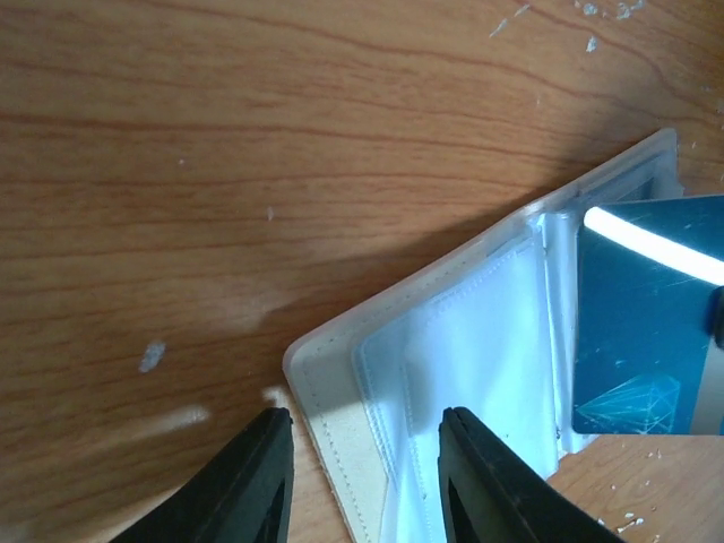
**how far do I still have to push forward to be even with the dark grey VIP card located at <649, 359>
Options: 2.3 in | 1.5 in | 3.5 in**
1.5 in

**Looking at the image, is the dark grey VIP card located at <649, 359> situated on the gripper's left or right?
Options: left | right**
right

